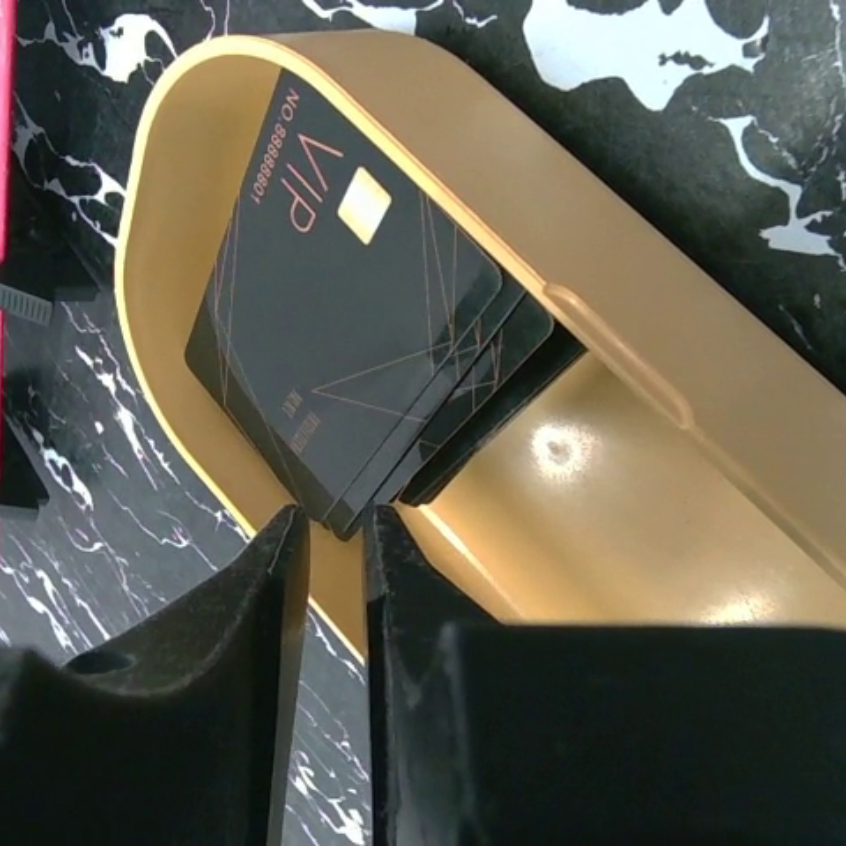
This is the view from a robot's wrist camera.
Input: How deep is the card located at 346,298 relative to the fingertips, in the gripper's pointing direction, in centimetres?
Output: 2.9 centimetres
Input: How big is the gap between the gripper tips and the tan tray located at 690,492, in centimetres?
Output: 6.8 centimetres
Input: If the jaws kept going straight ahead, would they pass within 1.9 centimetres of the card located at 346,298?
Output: No
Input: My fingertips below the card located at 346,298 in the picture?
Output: Yes
